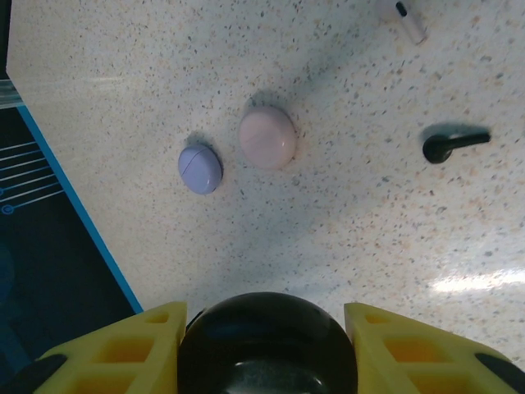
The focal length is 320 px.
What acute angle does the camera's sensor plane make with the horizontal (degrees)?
About 45 deg.

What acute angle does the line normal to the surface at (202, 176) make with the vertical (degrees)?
About 10 deg.

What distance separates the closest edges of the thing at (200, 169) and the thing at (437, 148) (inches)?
About 6.9 in.

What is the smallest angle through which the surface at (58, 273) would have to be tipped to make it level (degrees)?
About 89 deg.

